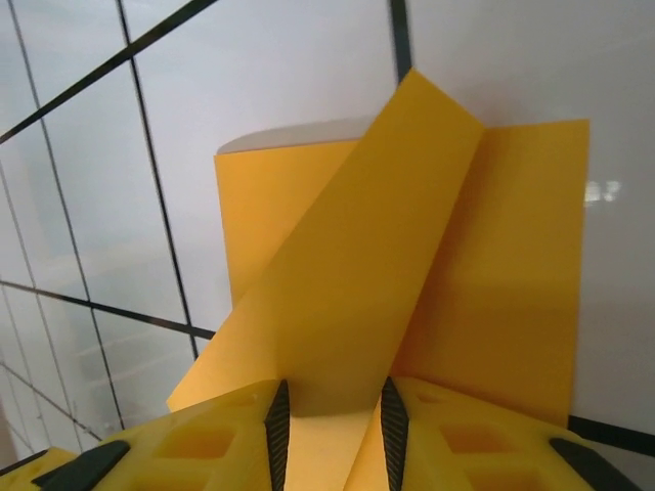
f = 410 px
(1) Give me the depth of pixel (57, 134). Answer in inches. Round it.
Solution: Depth: 8 inches.
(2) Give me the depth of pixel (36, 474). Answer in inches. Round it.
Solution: Depth: 7 inches.
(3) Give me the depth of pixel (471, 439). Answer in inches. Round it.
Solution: Depth: 3 inches.
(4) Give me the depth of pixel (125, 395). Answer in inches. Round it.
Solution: Depth: 9 inches.
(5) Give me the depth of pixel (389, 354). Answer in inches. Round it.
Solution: Depth: 3 inches.
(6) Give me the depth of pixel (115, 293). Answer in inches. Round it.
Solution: Depth: 8 inches.
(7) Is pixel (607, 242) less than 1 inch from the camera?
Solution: No.
